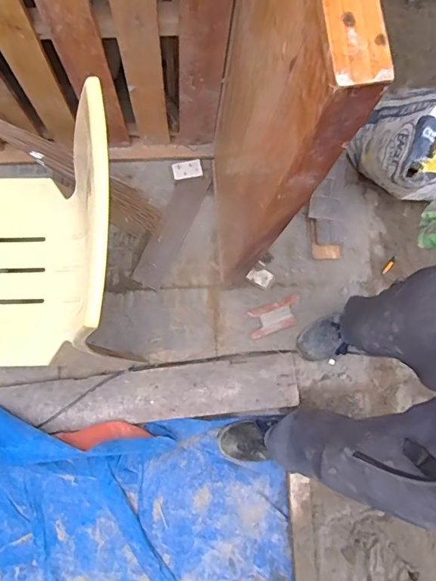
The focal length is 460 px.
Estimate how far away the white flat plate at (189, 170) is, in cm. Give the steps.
Opposite edges: (172, 172), (202, 167)
True size ≈ 9.1 cm
Size in pixels = √((202 − 172)² + (172 − 167)²) = 30 px
Distance from the camera = focal length × true size ÷ size in pixels = 460 × 9.1 ÷ 30 = 139.5 cm
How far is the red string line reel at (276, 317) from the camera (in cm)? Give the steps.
Opposite edges: (248, 315), (299, 297)
True size ≈ 15.1 cm
Size in pixels = √((299 − 248)² + (315 − 297)²) = 54 px
Distance from the camera = focal length × true size ÷ size in pixels = 460 × 15.1 ÷ 54 = 128.6 cm
